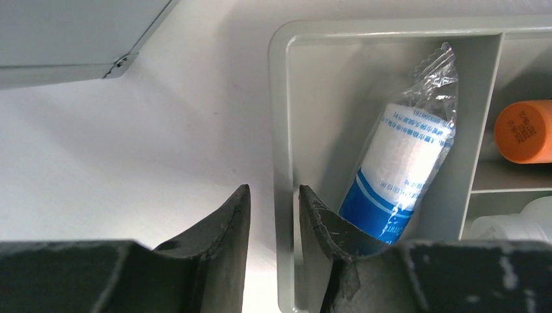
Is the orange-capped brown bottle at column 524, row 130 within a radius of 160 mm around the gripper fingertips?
Yes
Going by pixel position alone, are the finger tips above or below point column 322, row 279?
Above
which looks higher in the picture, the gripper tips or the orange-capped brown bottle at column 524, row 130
The orange-capped brown bottle at column 524, row 130
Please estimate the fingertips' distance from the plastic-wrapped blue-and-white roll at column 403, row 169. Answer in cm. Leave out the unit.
6.4
